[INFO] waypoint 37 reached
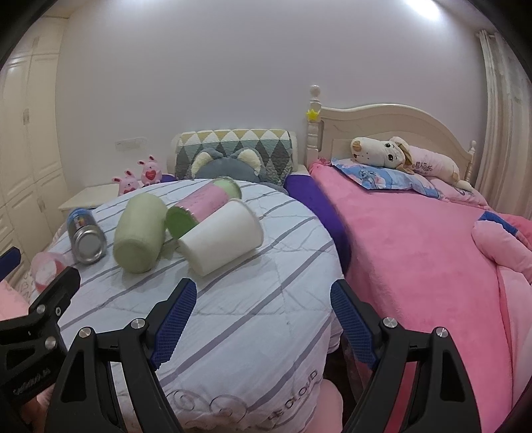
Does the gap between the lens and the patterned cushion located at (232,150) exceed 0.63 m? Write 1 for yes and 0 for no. 1
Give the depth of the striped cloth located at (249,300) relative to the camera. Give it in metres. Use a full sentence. The striped cloth located at (249,300) appears at a camera distance of 0.204 m.
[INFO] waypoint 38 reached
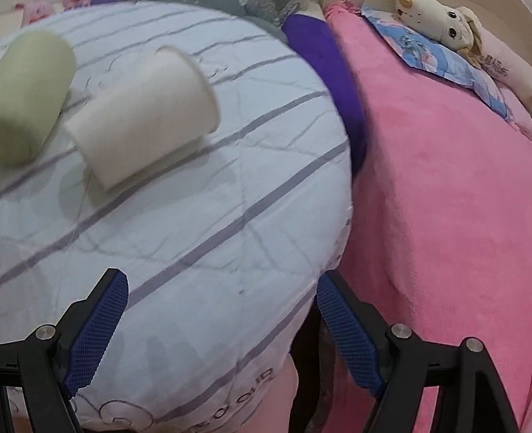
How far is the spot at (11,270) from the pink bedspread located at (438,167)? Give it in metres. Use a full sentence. Measured in 3D, the distance from the spot at (11,270) to the pink bedspread located at (438,167) is 0.655 m.
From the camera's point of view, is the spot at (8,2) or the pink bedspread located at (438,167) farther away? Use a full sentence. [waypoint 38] Comparing the pink bedspread located at (438,167) with the spot at (8,2), the object at greater depth is the spot at (8,2).
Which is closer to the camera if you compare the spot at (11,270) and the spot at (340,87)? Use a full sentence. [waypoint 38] Of the spot at (11,270) and the spot at (340,87), nearest the camera position is the spot at (11,270).
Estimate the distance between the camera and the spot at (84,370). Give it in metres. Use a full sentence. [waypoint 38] The distance from the camera to the spot at (84,370) is 0.066 m.
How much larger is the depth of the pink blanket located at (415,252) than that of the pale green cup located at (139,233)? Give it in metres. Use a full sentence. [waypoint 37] Behind the pale green cup located at (139,233), at a greater camera distance, sits the pink blanket located at (415,252), by 0.278 m.
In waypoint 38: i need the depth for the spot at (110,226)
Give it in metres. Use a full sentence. Measured from the camera, the spot at (110,226) is 0.157 m away.
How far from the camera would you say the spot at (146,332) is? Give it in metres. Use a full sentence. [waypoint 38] The spot at (146,332) lies at roughly 0.132 m from the camera.
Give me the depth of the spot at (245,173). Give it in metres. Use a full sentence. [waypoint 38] Looking through the camera, the spot at (245,173) is about 0.199 m away.
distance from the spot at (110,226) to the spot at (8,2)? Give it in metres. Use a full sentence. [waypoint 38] distance from the spot at (110,226) to the spot at (8,2) is roughly 1.727 m
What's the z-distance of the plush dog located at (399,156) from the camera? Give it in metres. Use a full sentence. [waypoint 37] The depth of the plush dog located at (399,156) is 0.950 m.
